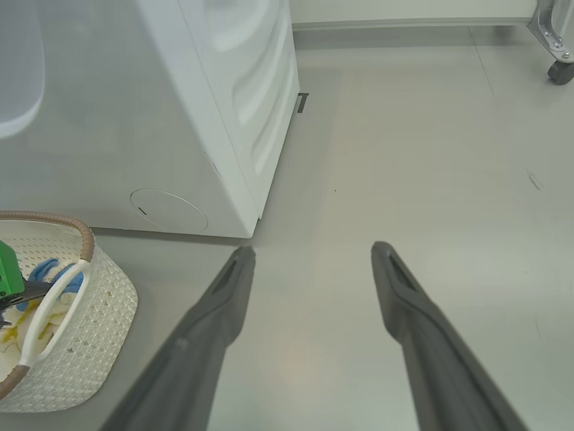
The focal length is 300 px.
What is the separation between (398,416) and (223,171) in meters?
0.346

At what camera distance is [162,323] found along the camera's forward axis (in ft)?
1.462

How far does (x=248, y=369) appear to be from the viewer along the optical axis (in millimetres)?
384

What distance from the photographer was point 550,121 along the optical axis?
21.32 inches

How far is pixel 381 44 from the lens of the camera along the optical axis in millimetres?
796

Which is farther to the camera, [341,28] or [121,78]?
[341,28]

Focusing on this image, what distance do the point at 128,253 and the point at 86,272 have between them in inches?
7.95

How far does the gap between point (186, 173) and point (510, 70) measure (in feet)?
2.573

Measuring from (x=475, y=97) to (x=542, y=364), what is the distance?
546mm

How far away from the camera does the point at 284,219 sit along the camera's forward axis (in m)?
0.511

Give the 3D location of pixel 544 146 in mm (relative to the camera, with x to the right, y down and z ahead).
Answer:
(485, -131, 507)

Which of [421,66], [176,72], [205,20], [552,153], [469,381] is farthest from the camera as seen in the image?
[421,66]

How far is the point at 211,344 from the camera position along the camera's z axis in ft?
0.246

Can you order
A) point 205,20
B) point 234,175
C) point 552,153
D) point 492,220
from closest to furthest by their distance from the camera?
1. point 205,20
2. point 234,175
3. point 492,220
4. point 552,153

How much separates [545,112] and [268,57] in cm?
57.4

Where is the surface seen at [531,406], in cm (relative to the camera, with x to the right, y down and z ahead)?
(27.2, 21.4, 29.7)

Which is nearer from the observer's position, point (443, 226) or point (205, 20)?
point (205, 20)

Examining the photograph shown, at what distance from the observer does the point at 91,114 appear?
31.1 centimetres

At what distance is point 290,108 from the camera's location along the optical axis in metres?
0.628

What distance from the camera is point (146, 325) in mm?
448

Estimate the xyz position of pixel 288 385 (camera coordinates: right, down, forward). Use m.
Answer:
(0.002, 0.209, 0.363)

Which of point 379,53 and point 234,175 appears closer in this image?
point 234,175

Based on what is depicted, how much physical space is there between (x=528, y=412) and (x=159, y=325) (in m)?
0.476
